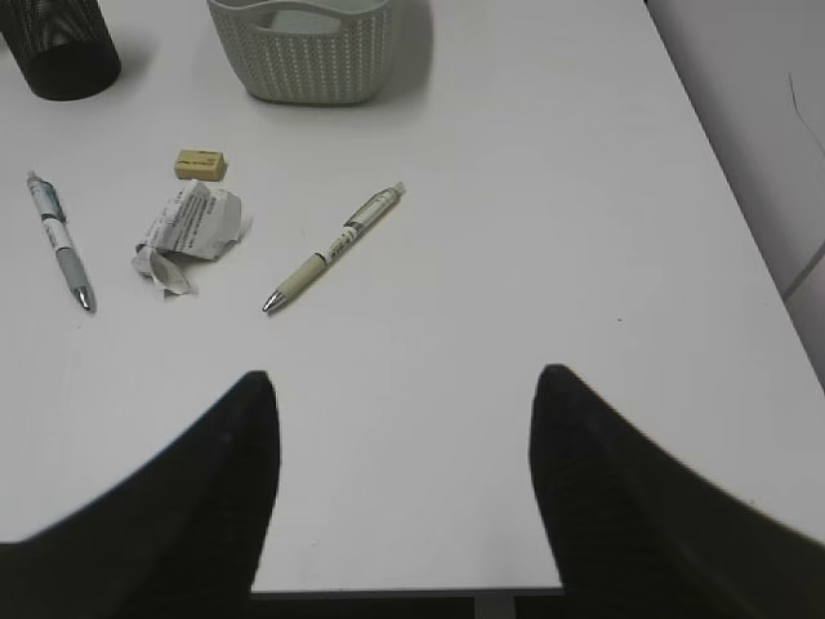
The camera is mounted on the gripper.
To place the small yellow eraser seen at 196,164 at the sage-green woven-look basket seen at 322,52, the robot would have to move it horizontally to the right in the image.
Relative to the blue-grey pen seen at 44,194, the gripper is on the right.
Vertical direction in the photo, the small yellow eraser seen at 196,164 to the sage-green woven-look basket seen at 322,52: up.
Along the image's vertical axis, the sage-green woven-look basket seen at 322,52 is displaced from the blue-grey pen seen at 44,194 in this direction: up.
